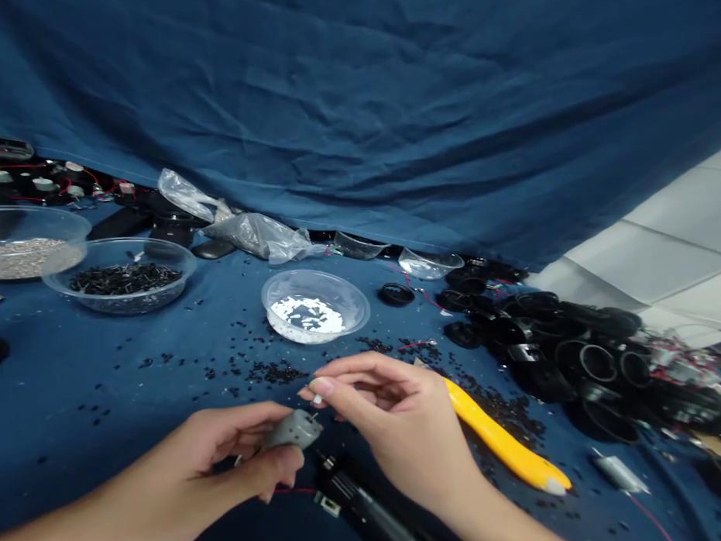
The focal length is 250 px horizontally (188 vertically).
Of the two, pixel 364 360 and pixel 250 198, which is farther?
pixel 250 198

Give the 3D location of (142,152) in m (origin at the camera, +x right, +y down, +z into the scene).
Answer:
(-0.399, -0.290, 0.386)

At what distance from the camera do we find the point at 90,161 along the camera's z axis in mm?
366

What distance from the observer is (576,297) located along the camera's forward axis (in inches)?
25.46

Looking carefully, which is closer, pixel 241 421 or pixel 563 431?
pixel 241 421

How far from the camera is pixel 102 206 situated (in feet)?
1.191

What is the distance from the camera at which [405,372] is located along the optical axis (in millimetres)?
172

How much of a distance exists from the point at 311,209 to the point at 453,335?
0.397 metres

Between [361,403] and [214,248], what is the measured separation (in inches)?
15.50

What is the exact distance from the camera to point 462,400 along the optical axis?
0.991ft

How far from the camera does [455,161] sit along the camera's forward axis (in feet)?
1.527

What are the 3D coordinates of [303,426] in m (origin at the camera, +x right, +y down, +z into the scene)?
(-0.036, 0.128, 0.149)

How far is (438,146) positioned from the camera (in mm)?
441

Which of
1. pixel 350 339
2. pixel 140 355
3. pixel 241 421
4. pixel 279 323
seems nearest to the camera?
pixel 241 421

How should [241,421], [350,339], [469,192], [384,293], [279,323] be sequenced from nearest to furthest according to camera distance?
[241,421] < [279,323] < [350,339] < [384,293] < [469,192]

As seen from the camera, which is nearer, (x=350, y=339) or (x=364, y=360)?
(x=364, y=360)

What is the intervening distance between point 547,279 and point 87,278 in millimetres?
914

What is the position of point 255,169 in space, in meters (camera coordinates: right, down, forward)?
(-0.197, -0.253, 0.433)

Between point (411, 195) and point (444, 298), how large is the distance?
0.273 metres

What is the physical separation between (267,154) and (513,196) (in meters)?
0.466

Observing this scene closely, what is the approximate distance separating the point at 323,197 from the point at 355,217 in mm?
85

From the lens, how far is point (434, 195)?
20.41 inches

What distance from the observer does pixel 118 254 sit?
29.5 centimetres
